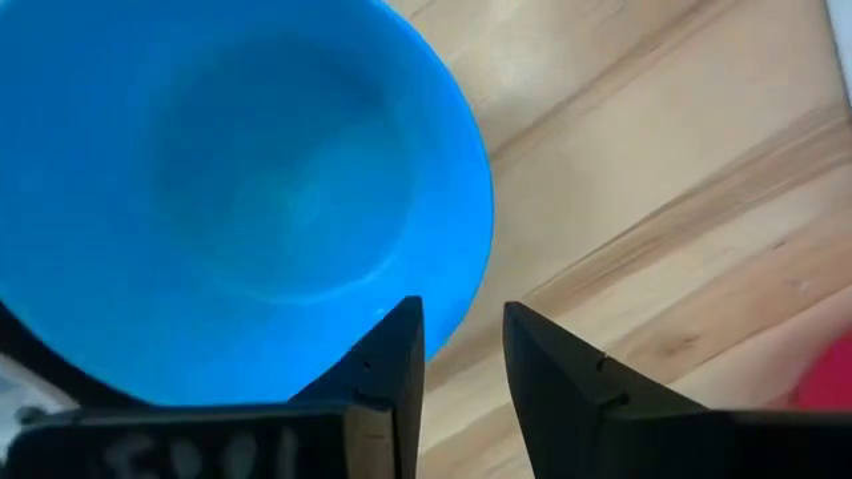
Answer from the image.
Query: Guess how far the blue mini bowl at (253, 186) is from the lens. (in mm)
Result: About 139 mm.
Query: Please say if the blue mini bowl at (253, 186) is on the left or right of the tool.
Result: Left.
Query: Up or down from the gripper's aim in the wrist cam: how far to the blue mini bowl at (253, 186) (mm)?
Result: Up: 25 mm.
